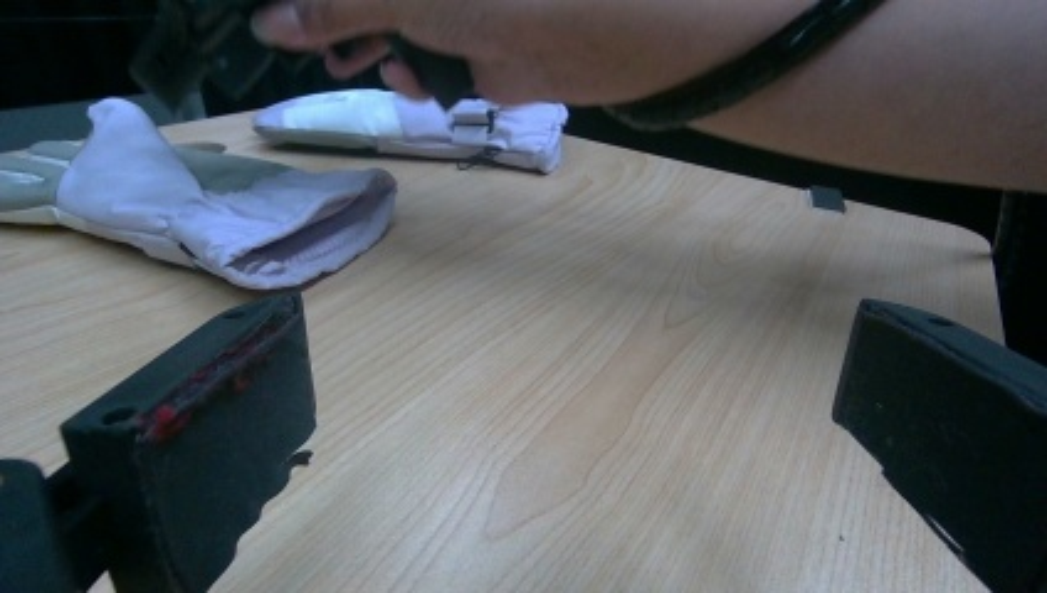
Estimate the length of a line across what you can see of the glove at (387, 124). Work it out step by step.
True size ≈ 23.2 cm
Edges: (258, 114), (558, 138)
Size in the image = sqrt((558 - 258)^2 + (138 - 114)^2) = 301 px
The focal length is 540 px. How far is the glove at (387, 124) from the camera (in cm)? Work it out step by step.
Distance = focal length * true size / size in the image = 540 * 23.2 / 301 = 41.6 cm
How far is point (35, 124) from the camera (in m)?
1.284
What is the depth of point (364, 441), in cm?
17.4
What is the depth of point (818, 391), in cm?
20.4
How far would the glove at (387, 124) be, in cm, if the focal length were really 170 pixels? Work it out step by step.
Distance = focal length * true size / size in the image = 170 * 23.2 / 301 = 13.1 cm
